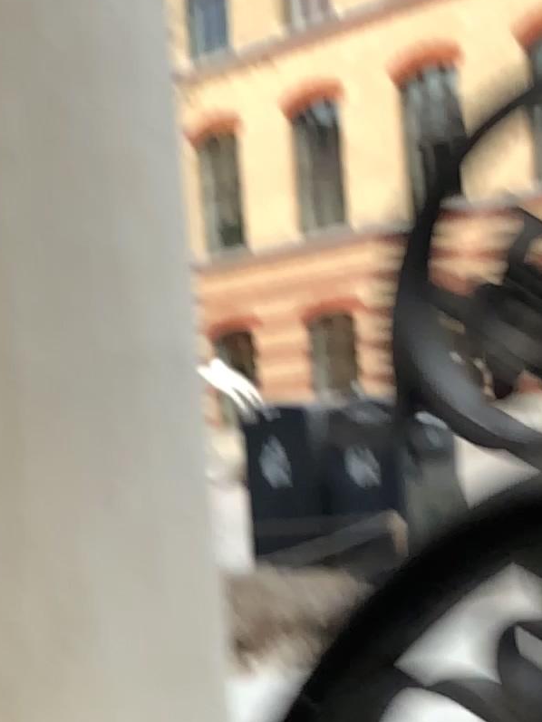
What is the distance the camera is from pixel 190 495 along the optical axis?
1.32 meters

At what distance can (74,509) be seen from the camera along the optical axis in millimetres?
1265

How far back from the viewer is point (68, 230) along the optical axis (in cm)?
128

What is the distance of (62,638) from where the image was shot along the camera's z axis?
126cm

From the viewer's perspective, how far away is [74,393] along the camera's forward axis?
4.17ft
